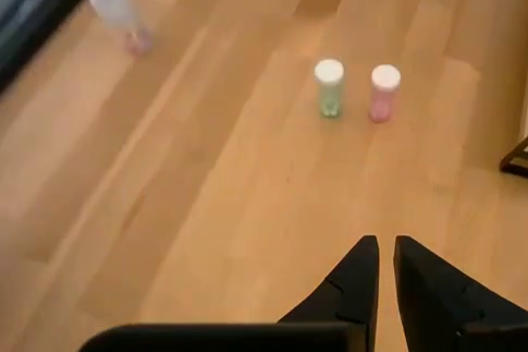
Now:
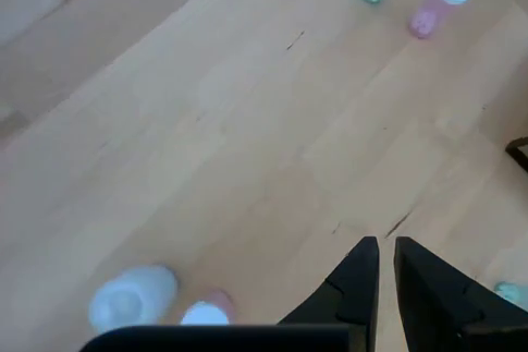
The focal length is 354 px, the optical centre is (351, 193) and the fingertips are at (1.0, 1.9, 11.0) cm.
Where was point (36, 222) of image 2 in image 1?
out of view
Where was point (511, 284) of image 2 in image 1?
out of view
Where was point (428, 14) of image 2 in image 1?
[380, 103]
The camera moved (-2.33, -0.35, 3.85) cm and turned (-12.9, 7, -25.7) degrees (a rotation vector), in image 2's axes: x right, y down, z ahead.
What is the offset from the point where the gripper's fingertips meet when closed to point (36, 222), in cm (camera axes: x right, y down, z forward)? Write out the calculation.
Match in image 1: out of view, so can't triangulate
Estimated depth ≈ 23.0 cm
Right of the camera ≈ -20.8 cm
Down from the camera ≈ 1.9 cm
Offset = (right, down, depth) − fingertips = (-20.8, 1.9, 23.0) − (1.0, 1.9, 11.0) = (-21.8, 0.0, 12.0) cm
Would the fingertips close on that exact spot? no
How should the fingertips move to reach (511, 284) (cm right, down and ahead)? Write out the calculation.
Match in image 1: out of view, so can't triangulate
Estimated depth ≈ 31.7 cm
Right of the camera = (x − centre x) × depth / focal length = (511 − 351) × 31.7 / 354 = 14.3 cm
Down from the camera = (y − centre y) × depth / focal length = (284 − 193) × 31.7 / 354 = 8.1 cm
Offset = (right, down, depth) − fingertips = (14.3, 8.1, 31.7) − (1.0, 1.9, 11.0) = (13.3, 6.2, 20.7) cm
Would the fingertips close on that exact spot? no
